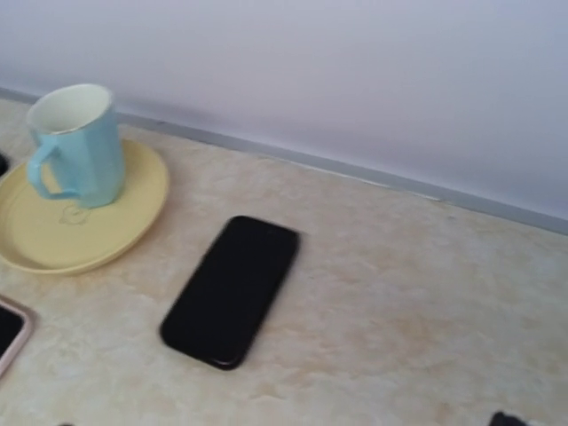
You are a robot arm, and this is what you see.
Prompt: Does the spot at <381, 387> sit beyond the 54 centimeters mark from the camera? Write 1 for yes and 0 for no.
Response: 0

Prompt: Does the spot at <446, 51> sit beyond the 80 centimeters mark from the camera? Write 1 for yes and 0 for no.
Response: 0

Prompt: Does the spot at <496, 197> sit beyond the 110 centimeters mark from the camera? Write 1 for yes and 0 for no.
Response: 0

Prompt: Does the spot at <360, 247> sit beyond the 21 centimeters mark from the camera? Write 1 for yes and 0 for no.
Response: 1

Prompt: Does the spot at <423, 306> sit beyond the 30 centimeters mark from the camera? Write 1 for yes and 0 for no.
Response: 1

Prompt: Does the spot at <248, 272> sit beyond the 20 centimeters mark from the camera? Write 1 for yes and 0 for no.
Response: 1

